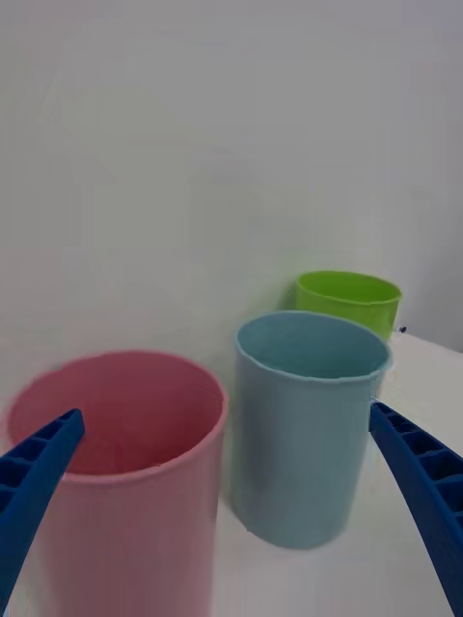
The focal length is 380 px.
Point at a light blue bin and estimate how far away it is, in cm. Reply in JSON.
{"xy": [301, 418], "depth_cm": 35.5}
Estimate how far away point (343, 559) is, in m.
0.415
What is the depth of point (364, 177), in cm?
66.6
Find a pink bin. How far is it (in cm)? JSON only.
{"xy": [139, 511], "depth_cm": 23.8}
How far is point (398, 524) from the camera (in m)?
0.457
